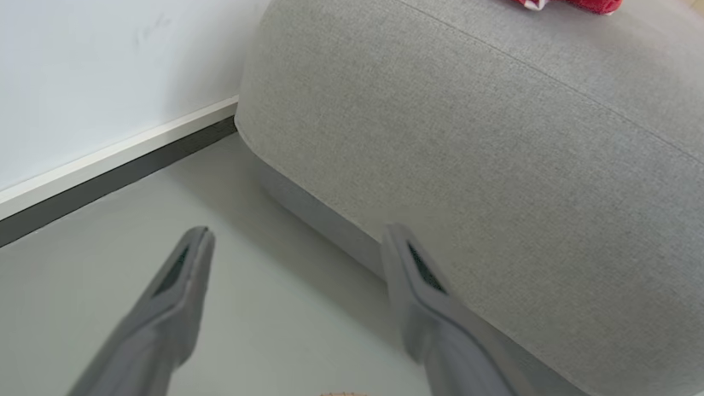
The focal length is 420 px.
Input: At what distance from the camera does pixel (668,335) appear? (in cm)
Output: roughly 36.5 centimetres
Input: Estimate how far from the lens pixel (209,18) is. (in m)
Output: roughly 0.497 metres
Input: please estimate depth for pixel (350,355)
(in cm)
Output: roughly 45.9 centimetres
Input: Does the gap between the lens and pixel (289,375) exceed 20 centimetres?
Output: yes
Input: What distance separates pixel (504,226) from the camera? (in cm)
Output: roughly 38.4 centimetres
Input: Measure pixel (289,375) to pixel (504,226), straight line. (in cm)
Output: roughly 25.1 centimetres
